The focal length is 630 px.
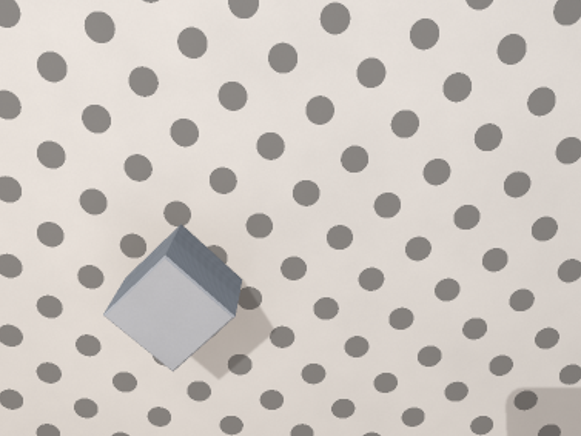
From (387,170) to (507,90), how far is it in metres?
0.05

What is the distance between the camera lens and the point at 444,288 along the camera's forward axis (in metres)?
0.26

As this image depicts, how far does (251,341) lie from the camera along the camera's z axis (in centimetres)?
26.9

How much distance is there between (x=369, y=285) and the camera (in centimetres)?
26.0

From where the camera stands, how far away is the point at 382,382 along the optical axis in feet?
0.91

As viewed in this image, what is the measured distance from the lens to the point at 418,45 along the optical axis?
0.23 m

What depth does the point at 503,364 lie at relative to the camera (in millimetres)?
272

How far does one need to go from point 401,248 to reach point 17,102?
0.16m

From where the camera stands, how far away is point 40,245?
10.06 inches

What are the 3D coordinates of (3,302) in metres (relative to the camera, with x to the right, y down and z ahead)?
(-0.119, 0.035, 0.264)

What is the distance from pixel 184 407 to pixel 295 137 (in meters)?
0.13

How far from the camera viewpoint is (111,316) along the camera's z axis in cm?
22.8

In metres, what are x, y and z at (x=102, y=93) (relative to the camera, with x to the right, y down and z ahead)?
(-0.069, -0.046, 0.235)
